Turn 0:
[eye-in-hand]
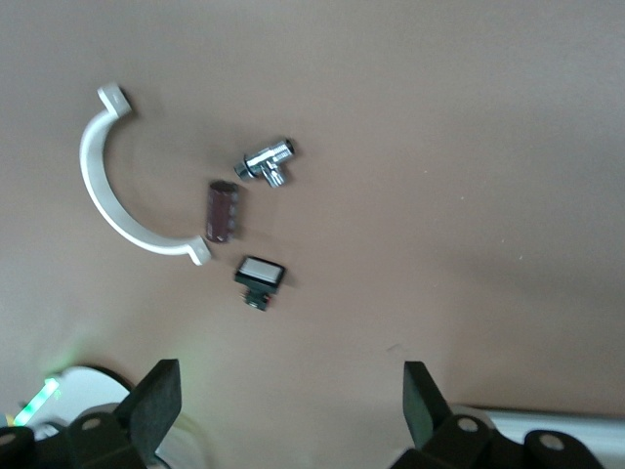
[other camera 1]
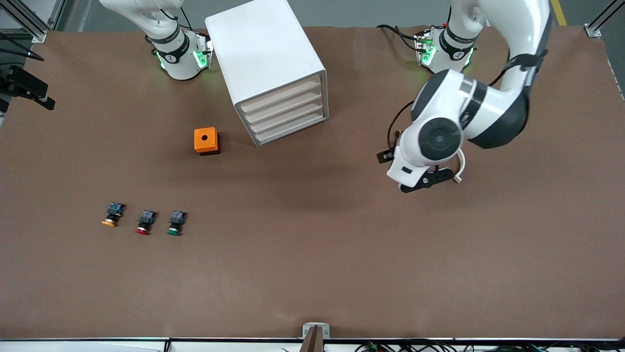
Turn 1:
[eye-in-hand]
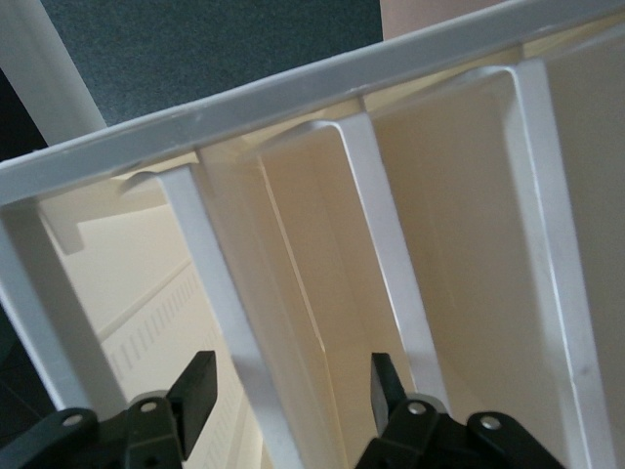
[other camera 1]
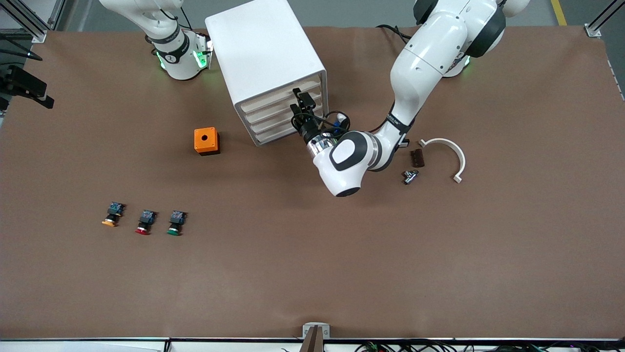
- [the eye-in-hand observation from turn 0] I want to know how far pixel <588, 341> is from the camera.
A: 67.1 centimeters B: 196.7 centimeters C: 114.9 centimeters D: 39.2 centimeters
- D
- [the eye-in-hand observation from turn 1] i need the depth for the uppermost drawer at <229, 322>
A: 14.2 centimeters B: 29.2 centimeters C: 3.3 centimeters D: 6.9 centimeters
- A
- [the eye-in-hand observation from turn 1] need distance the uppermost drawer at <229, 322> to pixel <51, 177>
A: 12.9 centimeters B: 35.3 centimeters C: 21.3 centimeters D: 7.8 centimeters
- D
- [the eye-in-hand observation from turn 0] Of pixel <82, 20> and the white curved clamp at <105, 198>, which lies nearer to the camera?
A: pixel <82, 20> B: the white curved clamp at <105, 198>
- A
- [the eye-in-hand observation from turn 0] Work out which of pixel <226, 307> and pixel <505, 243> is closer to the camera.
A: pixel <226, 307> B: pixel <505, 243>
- B
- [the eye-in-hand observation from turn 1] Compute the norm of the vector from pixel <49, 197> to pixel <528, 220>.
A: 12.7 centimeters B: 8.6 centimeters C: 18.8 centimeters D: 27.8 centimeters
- C
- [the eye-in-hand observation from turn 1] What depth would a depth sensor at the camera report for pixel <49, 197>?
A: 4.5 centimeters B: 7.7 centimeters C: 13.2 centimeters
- C
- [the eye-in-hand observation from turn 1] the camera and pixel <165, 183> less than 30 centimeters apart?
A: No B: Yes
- B
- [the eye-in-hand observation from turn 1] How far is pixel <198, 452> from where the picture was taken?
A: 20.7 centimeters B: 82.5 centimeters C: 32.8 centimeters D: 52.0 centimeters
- A
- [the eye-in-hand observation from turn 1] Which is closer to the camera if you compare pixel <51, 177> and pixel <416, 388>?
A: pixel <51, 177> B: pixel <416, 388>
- A
